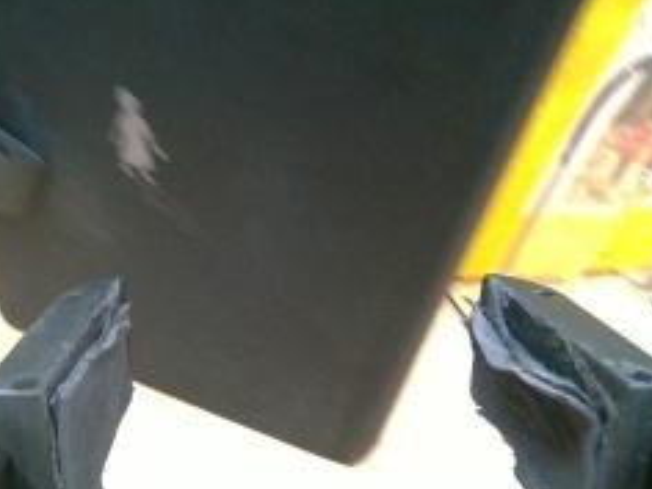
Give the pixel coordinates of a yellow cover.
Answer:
(553, 120)

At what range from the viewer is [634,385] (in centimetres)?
6.8

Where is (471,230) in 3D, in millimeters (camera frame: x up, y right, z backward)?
(3, 32, -140)

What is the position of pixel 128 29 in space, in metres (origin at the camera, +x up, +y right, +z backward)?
(0.048, -0.044, -0.131)

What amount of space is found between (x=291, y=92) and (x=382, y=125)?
0.068 ft

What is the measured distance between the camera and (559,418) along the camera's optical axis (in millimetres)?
77

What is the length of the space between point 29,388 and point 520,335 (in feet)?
0.216

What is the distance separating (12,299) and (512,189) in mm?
193

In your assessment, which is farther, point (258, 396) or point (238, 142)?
point (258, 396)

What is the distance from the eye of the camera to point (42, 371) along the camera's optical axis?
64mm

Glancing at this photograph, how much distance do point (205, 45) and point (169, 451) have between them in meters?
0.134

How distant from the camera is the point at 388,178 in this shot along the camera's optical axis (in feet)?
0.445

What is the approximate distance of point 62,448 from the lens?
63mm

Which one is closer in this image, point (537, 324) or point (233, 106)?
point (537, 324)

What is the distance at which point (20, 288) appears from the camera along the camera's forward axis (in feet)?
0.643

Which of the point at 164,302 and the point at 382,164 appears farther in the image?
the point at 164,302

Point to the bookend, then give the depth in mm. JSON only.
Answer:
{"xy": [252, 180], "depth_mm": 146}

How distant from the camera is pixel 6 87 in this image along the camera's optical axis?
0.150 metres

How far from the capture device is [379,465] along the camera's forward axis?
0.210 meters
